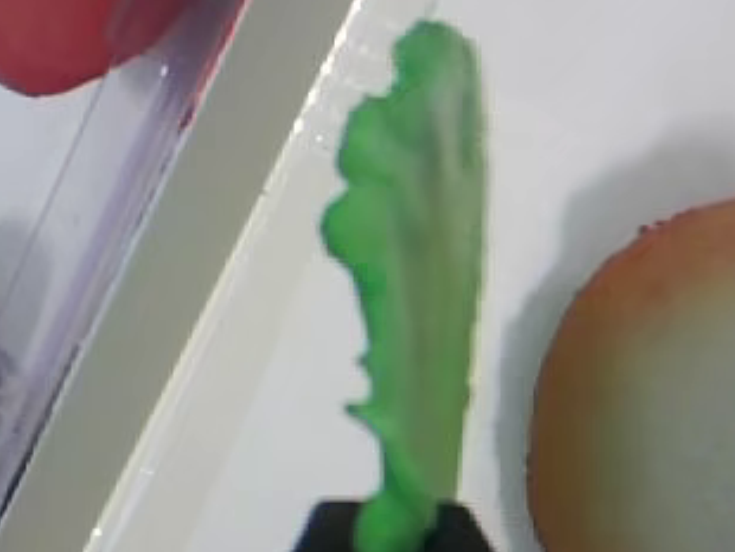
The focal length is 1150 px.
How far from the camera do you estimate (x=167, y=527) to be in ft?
0.920

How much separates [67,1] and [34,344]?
10.2 centimetres

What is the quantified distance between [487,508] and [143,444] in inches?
3.64

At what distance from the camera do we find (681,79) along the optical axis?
0.227m

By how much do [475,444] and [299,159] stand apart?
7.8cm

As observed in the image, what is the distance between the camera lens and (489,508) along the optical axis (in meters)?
0.238

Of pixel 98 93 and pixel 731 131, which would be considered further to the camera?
pixel 98 93

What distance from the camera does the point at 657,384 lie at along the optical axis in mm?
203

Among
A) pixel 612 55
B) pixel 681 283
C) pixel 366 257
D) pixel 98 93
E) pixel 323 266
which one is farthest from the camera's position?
pixel 98 93

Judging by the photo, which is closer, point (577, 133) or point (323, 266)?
point (577, 133)

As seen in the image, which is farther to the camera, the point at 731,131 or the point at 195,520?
the point at 195,520

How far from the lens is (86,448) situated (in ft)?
0.904

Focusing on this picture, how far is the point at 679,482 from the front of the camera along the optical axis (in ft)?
0.655

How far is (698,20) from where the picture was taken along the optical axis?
0.741 ft

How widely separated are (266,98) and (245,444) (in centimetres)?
8.0

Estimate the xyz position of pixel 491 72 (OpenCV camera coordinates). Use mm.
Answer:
(26, -43, 247)

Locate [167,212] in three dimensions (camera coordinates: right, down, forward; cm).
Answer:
(-4.4, -1.4, 25.9)

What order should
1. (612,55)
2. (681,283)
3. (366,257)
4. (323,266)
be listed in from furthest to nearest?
(323,266)
(612,55)
(681,283)
(366,257)

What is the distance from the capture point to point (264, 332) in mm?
270

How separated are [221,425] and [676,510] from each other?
0.116 metres

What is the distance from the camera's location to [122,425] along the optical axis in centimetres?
27.9

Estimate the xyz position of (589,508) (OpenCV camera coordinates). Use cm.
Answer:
(4.0, 4.2, 20.7)
